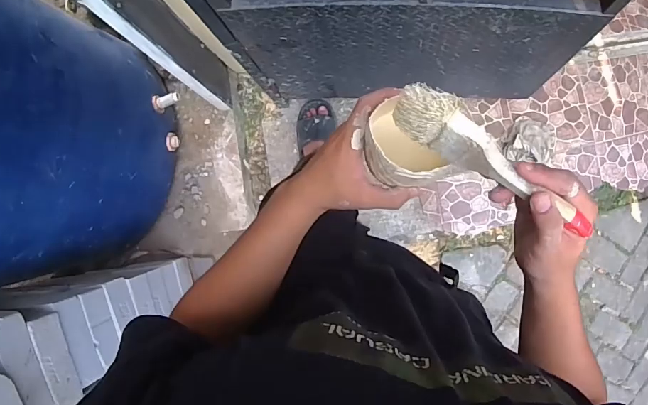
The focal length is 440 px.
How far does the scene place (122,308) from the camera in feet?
3.383

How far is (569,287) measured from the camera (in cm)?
34.1

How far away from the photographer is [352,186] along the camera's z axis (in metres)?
0.405

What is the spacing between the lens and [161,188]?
1394 mm

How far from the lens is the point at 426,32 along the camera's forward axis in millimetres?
802

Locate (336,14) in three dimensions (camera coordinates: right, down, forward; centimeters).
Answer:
(2.0, -34.2, 74.8)

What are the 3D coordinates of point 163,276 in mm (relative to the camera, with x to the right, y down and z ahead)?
(-489, 239, 1267)

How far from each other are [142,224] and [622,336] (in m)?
1.796

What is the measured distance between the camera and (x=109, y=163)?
1018mm

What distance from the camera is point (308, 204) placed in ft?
1.411

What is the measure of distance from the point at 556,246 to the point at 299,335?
0.197m

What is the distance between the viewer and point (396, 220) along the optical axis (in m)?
1.428

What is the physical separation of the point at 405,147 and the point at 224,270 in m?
0.221

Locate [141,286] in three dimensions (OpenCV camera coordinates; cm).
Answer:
(-50.8, 24.7, 113.6)

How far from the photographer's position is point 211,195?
1445mm
